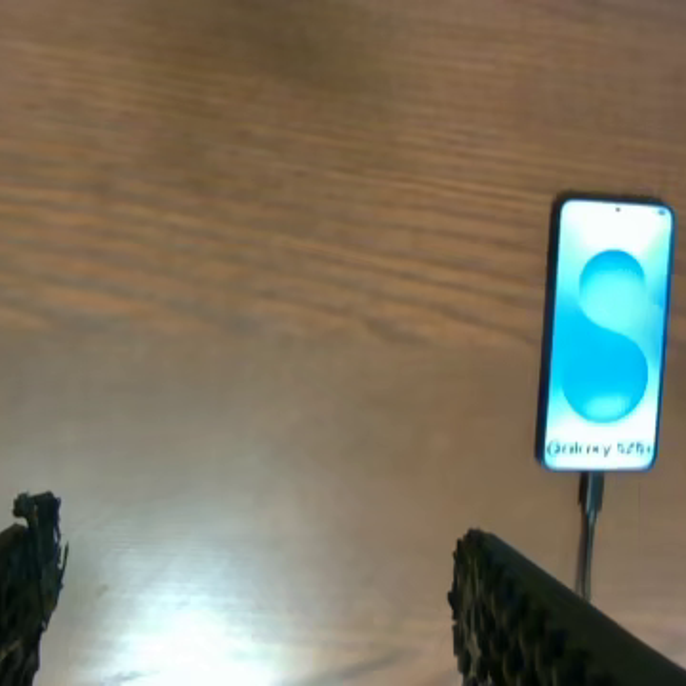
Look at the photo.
I need to know whether the phone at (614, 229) is less than 20 inches from the hand's fingertips. (yes/no)
Answer:
yes
